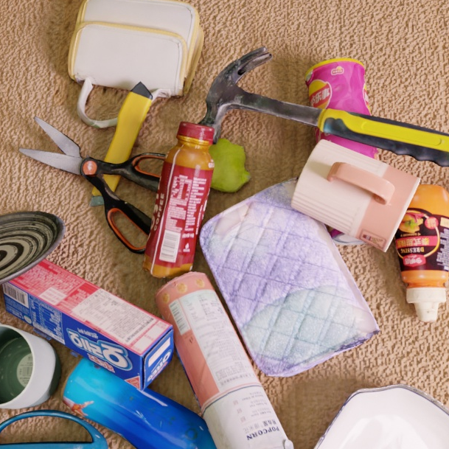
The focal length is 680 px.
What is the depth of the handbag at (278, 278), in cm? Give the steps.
Opposite edges: (244, 199), (325, 361)
Actual size across the line of sight ≈ 19.9 cm
Apparent size = √((325 − 244)² + (361 − 199)²) = 181 px
Depth = focal length × actual size / apparent size = 680 × 19.9 / 181 = 74.8 cm
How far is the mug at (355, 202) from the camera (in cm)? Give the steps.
Opposite edges: (303, 167), (404, 214)
Actual size across the line of sight ≈ 11.1 cm
Apparent size = √((404 − 303)² + (214 − 167)²) = 111 px
Depth = focal length × actual size / apparent size = 680 × 11.1 / 111 = 68.0 cm
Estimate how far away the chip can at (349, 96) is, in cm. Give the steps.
Opposite edges: (332, 58), (361, 244)
Actual size across the line of sight ≈ 21.8 cm
Apparent size = √((361 − 332)² + (244 − 58)²) = 188 px
Depth = focal length × actual size / apparent size = 680 × 21.8 / 188 = 78.9 cm
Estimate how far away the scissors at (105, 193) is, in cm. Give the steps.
Opposite edges: (20, 150), (157, 190)
Actual size across the line of sight ≈ 17.4 cm
Apparent size = √((157 − 20)² + (190 − 150)²) = 143 px
Depth = focal length × actual size / apparent size = 680 × 17.4 / 143 = 82.7 cm
